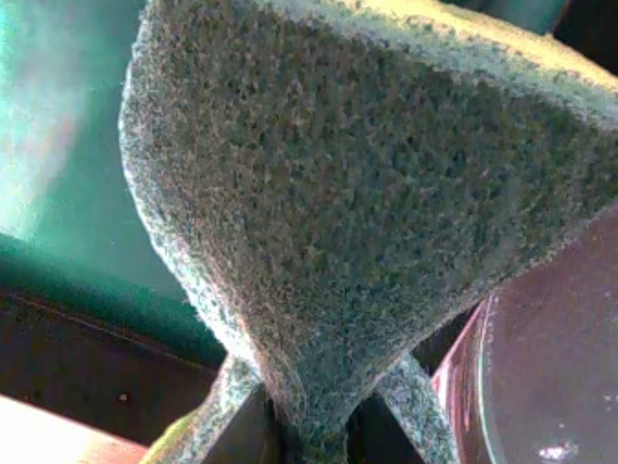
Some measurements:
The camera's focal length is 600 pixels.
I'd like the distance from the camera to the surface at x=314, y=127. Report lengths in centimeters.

roughly 6.9 centimeters

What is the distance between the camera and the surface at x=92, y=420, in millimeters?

roughly 188 millimeters

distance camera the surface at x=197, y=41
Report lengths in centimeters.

roughly 7.2 centimeters

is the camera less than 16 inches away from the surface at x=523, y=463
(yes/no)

yes

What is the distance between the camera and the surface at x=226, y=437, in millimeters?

roughly 75 millimeters

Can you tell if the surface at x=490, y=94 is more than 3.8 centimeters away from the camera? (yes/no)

yes

